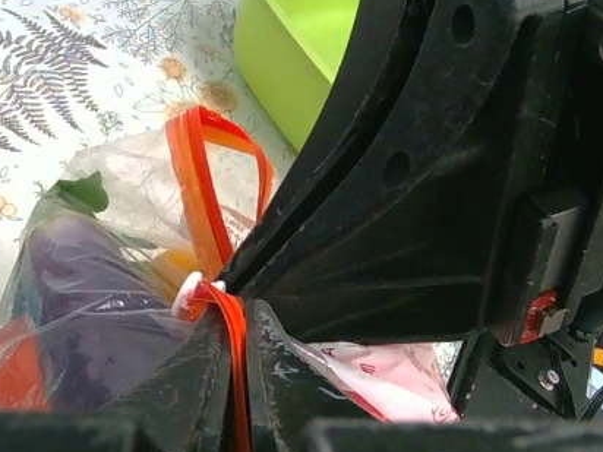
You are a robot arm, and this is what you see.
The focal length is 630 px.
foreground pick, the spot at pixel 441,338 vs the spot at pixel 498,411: the spot at pixel 441,338
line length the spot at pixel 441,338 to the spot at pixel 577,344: 355 mm
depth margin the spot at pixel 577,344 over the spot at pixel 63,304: 313 mm
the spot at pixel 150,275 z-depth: 168 mm
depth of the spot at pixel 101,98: 403 mm
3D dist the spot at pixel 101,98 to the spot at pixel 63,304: 265 mm
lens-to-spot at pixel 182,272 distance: 168 mm
